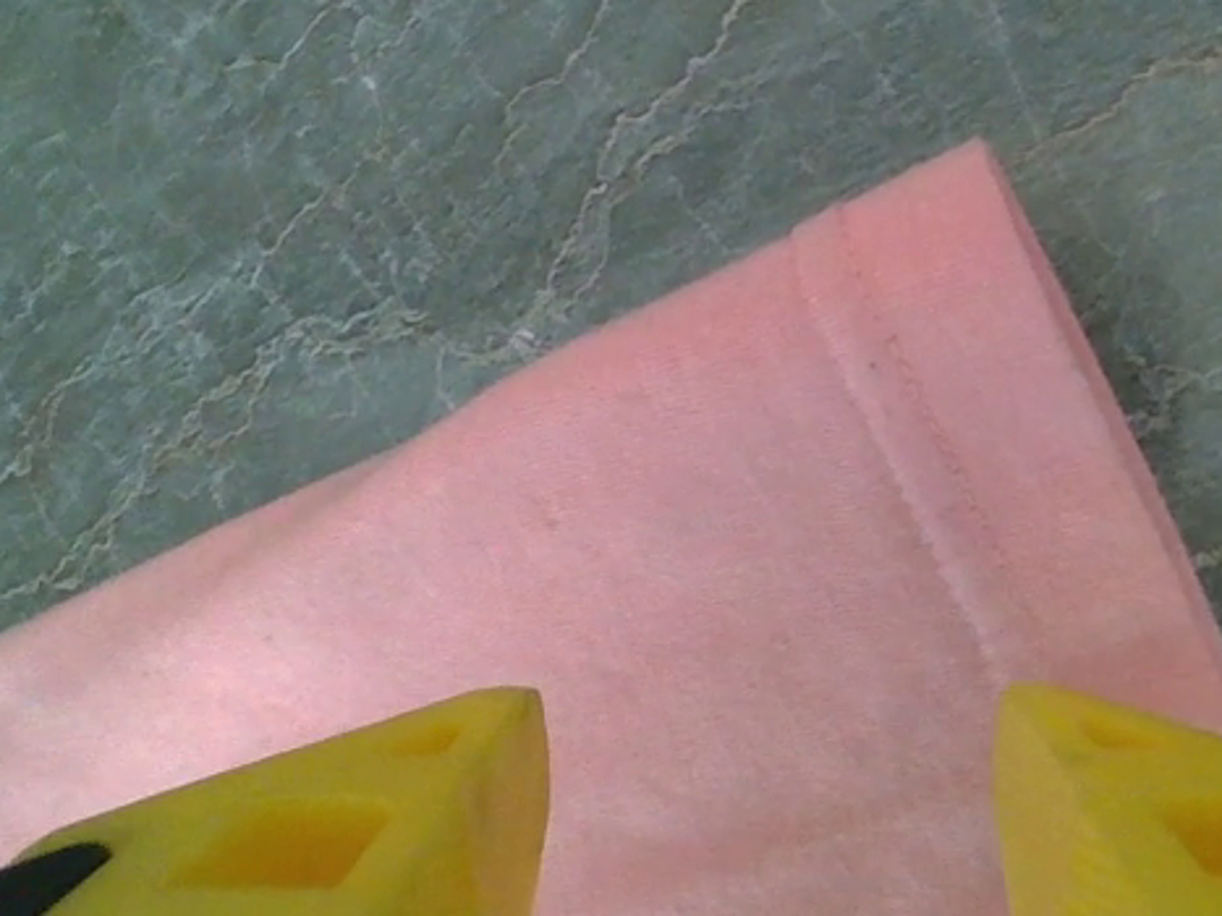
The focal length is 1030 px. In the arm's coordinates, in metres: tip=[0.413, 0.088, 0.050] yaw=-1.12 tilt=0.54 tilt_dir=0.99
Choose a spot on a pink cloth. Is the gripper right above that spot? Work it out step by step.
Pink cloth: pixel (833, 493)
Where the gripper would land: (819, 668)
Error right in the picture ≈ 0.002 m
Error up in the picture ≈ 0.019 m
Picture right, in the arm's axes = (cos(yaw), sin(yaw)) = (cos(-1.12), sin(-1.12)) = (0.436, -0.900)
Picture up, in the arm's axes = (-sin(yaw), cos(yaw)) = (0.900, 0.436)
Move = error right × picture right + error up × picture up = 0.002 × (0.436, -0.900) + 0.019 × (0.900, 0.436) = (0.018, 0.006) m
Goal = tip + move = (0.413, 0.088) + (0.018, 0.006) = (0.431, 0.094) m
Length of the move = √(0.018² + 0.006²) = 0.019 m
Lined up (within 0.02 m)? 0.019 < 0.02, so yes
